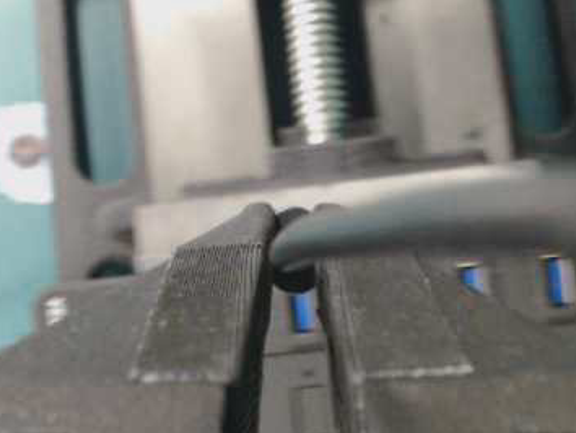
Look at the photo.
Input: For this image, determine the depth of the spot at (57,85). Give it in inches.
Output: 12.3
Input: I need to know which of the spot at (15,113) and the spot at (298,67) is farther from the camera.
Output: spot at (15,113)
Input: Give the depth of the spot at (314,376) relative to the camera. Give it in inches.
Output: 9.9
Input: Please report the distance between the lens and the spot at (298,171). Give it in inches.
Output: 10.4
